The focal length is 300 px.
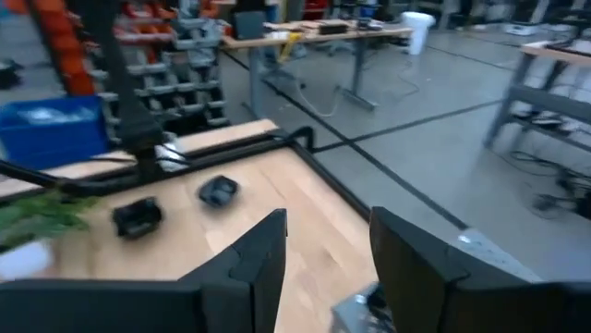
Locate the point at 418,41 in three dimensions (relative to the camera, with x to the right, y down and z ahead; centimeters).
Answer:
(200.8, -211.4, 492.7)

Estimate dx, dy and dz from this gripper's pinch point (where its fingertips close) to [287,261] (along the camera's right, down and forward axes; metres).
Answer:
(-0.028, 0.147, 0.430)

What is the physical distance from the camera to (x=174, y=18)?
206.0 cm

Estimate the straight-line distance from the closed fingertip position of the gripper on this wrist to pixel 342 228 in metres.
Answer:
0.516

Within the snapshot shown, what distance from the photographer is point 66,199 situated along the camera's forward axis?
0.564 meters

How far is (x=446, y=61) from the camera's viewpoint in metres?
4.854

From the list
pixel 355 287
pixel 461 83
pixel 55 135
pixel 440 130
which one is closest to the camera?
pixel 355 287

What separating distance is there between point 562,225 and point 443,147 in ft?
3.357

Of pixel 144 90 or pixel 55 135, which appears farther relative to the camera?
pixel 144 90

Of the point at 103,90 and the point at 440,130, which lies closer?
the point at 103,90

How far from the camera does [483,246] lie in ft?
1.225

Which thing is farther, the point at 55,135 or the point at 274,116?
the point at 274,116

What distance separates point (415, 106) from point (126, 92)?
326.0 centimetres

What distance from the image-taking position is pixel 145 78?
2.169 metres

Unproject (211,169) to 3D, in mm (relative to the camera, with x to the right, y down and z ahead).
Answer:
(-223, 2, 773)

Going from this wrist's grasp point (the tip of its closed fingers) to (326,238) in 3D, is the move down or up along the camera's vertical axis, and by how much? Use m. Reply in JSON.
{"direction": "down", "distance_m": 0.117}

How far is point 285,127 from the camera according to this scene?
9.505 ft

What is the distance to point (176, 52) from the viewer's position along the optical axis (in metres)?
2.194

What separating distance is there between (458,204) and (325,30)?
1845 mm

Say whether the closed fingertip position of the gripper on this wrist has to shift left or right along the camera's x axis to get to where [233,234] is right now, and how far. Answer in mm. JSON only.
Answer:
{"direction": "left", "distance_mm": 137}

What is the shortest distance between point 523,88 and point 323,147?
63.94 inches

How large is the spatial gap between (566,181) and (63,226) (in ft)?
9.412

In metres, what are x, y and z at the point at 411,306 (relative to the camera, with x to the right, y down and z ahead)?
(0.029, 0.035, 0.075)

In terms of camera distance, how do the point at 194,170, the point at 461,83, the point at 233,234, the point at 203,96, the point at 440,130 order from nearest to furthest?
the point at 233,234
the point at 194,170
the point at 203,96
the point at 440,130
the point at 461,83

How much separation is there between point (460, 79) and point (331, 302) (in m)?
4.515

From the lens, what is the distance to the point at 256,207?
655 mm

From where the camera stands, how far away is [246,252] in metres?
0.071
